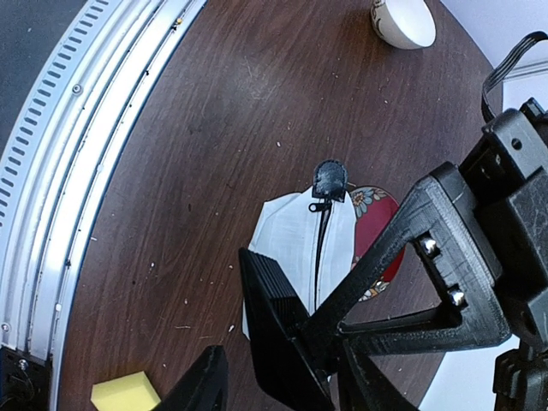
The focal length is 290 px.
As seen from the camera, a string stretched from the yellow sponge to the gripper would run in which direction, right or left? -> right
Which one, the white zip pouch or the yellow sponge, is not the leftmost of the two? -> the white zip pouch
